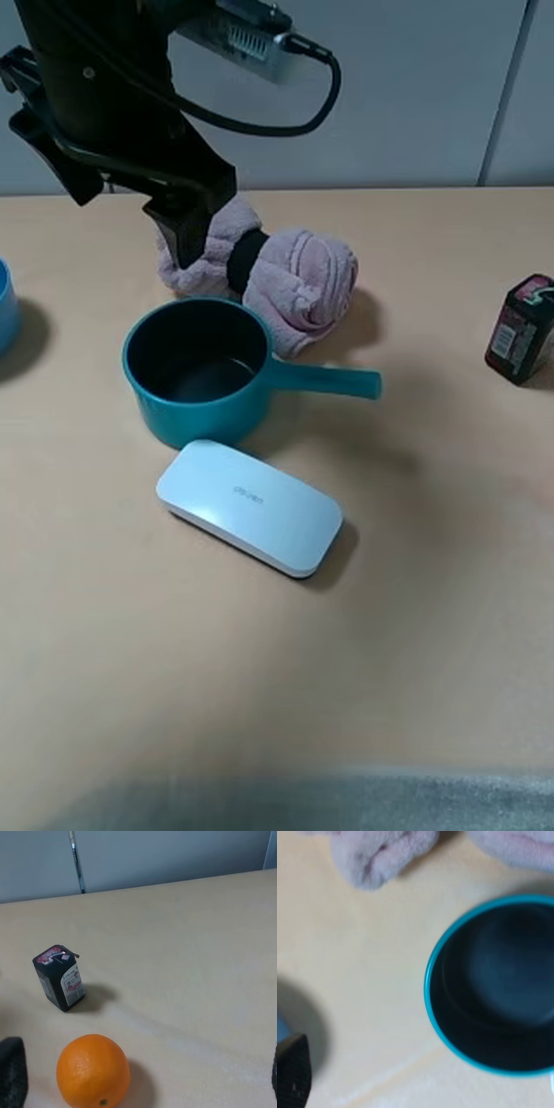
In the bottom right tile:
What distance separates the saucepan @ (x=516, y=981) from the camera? Its depth is about 0.26 m.
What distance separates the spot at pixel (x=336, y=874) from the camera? Its depth is about 0.27 m.
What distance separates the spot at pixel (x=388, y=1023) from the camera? Its depth is about 0.29 m.
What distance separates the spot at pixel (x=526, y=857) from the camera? Its depth is about 0.24 m.
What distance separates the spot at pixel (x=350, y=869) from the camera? Its depth is about 0.23 m.
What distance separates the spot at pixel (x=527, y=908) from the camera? Its depth is about 0.25 m.
